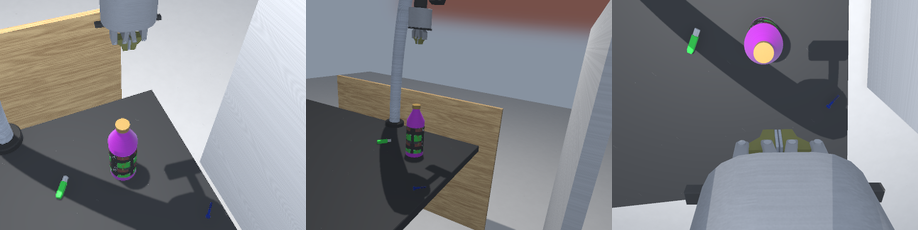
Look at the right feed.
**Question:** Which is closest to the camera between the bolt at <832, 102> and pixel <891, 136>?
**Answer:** bolt at <832, 102>

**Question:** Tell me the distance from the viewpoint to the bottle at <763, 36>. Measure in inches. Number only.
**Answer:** 14.3

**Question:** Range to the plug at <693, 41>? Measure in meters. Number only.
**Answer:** 0.511

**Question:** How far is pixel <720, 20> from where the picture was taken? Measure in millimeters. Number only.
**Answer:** 506

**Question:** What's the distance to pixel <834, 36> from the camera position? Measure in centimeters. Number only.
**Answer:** 52.2

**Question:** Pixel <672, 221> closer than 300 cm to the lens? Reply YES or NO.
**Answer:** YES

